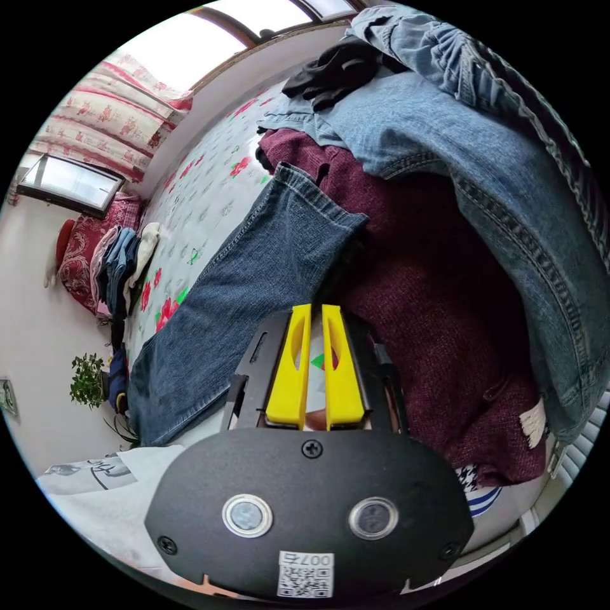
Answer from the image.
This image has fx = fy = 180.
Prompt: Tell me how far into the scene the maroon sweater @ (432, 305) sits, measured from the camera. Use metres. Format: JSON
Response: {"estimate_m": 0.132}

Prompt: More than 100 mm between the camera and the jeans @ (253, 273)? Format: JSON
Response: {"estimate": true}

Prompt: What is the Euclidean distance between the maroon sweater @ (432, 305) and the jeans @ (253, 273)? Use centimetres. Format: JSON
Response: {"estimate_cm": 25.1}

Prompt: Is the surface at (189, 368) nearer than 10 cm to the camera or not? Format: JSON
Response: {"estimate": false}

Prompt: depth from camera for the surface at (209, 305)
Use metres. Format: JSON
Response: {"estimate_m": 0.316}

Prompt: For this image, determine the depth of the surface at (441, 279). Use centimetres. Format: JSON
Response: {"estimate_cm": 12.8}

